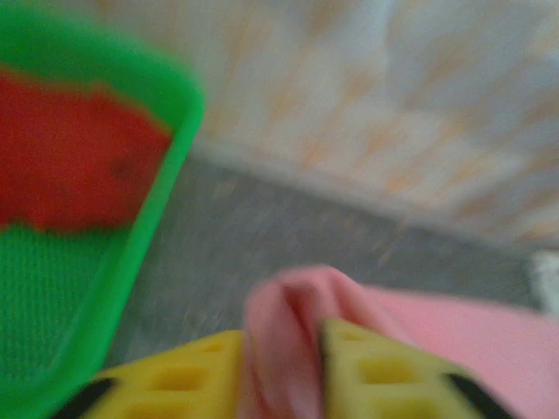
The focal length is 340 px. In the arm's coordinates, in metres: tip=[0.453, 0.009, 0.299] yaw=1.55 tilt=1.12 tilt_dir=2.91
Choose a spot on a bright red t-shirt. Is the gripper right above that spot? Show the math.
Bright red t-shirt: pixel (70, 157)
Where the gripper would land: below the picture
Gap right in the picture ≈ -0.134 m
Gap up in the picture ≈ 0.205 m
Picture right, in the arm's axes = (cos(yaw), sin(yaw)) = (cos(1.55), sin(1.55)) = (0.021, 1.000)
Picture up, in the arm's axes = (-sin(yaw), cos(yaw)) = (-1.000, 0.021)
Move = gap right · picture right + gap up · picture up = -0.134 · (0.021, 1.000) + 0.205 · (-1.000, 0.021) = (-0.208, -0.130) m
New position = tip + move = (0.453, 0.009) + (-0.208, -0.130) = (0.245, -0.121) m
Length of the move = √((-0.208)² + (-0.130)²) = 0.245 m
Lined up (within 0.02 m)? 0.245 ≥ 0.02, so no
